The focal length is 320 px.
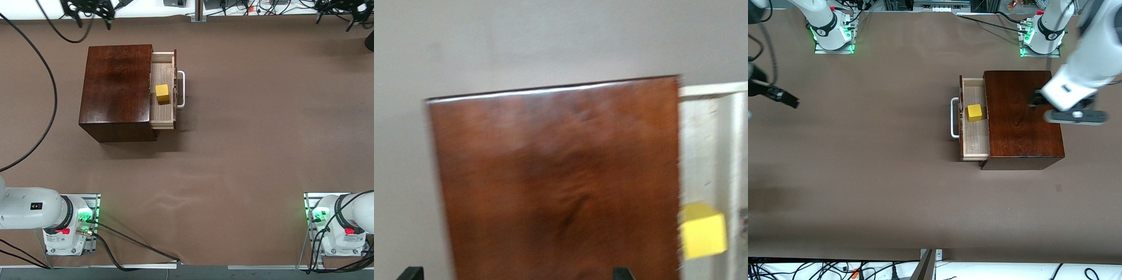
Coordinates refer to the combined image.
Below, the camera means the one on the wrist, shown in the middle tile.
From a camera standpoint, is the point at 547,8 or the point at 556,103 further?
the point at 547,8

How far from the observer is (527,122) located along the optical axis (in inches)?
12.68

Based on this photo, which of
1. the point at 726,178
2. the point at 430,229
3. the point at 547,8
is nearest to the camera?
the point at 726,178

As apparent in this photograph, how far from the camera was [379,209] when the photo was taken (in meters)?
0.549

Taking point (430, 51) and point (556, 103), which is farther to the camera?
point (430, 51)

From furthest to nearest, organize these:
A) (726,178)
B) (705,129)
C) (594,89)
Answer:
(705,129)
(726,178)
(594,89)

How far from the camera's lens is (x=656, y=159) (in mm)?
331

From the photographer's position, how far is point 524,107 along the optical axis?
320 millimetres

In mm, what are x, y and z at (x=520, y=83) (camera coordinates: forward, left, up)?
(523, 67, 92)

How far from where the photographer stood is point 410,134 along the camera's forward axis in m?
0.530

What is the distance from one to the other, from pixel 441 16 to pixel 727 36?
45.1 centimetres

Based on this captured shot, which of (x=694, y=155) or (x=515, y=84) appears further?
(x=515, y=84)

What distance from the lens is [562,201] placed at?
13.20 inches

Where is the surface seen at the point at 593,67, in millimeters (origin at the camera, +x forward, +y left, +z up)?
(521, -51, 116)

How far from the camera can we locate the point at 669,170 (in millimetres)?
333

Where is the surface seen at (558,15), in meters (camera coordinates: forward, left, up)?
(0.508, 0.005, 0.195)

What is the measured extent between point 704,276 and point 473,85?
46.6 centimetres

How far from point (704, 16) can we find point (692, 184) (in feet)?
0.861

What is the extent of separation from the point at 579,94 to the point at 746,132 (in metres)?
0.214

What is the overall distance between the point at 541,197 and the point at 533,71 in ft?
0.834

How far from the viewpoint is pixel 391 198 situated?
1.792 ft

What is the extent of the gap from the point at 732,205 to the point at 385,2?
0.582 meters

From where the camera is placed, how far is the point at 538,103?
1.048ft
